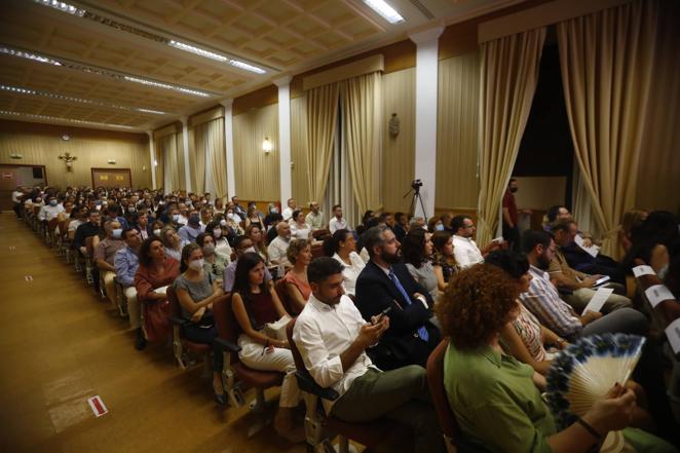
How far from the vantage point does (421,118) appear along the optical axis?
6309mm

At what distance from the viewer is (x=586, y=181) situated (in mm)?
4789

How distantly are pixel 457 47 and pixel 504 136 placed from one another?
1826mm

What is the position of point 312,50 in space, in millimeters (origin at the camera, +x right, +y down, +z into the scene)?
(-594, -3836, 7125)

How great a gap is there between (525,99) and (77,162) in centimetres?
2032

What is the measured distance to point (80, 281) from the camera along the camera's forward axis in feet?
17.9

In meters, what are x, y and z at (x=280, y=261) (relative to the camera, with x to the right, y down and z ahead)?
(-0.78, 0.46, 4.32)

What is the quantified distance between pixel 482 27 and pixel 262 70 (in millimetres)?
5211

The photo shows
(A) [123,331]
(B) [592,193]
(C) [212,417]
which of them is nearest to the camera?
(C) [212,417]

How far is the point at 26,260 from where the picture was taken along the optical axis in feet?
22.2

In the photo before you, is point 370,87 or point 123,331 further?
point 370,87

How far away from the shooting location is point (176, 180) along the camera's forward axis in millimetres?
14547

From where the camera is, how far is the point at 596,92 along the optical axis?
467 cm

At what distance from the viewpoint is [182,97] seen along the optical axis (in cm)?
1066

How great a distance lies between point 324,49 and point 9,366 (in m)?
7.05

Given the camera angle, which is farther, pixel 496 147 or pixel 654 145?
pixel 496 147

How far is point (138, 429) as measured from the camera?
7.40 ft

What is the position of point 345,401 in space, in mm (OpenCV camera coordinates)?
(29, 883, 1650)

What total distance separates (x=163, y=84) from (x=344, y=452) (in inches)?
414

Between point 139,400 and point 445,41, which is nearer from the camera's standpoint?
point 139,400

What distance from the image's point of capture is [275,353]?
2.18m

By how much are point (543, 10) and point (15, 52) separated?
10.2 m

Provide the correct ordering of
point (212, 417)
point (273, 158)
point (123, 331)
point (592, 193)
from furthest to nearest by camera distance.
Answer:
point (273, 158) → point (592, 193) → point (123, 331) → point (212, 417)
